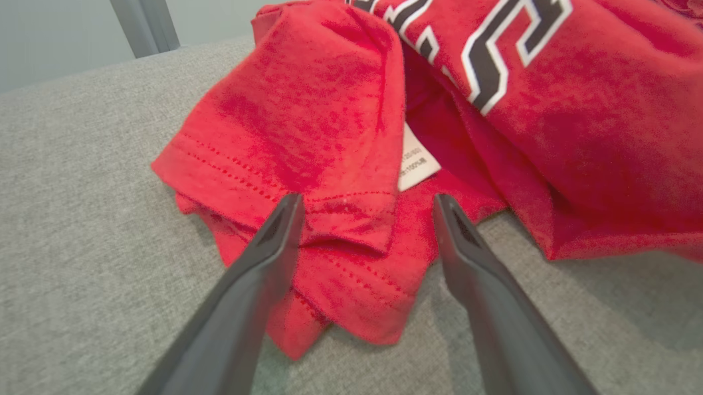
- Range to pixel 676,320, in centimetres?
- 12.5 centimetres
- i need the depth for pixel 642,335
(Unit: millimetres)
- 119 millimetres
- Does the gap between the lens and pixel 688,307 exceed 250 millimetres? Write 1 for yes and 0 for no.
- 0
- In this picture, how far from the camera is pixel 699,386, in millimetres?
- 110 millimetres
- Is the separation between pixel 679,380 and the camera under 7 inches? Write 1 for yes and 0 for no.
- 1
